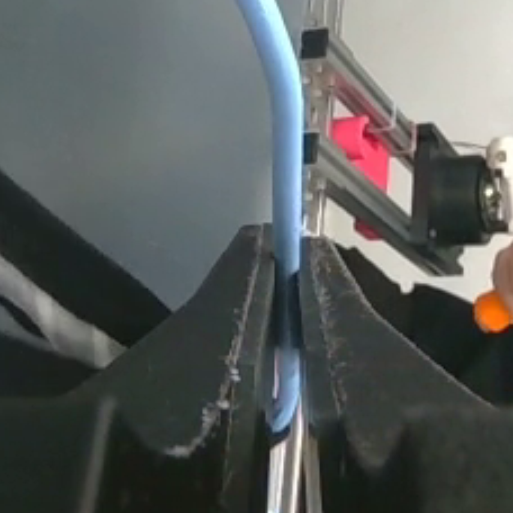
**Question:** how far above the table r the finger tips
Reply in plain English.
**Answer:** The drop is 29.0 centimetres.

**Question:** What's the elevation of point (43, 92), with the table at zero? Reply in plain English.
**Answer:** It's 0.0 centimetres up.

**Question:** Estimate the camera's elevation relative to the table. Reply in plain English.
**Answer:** The camera is at 36.0 centimetres.

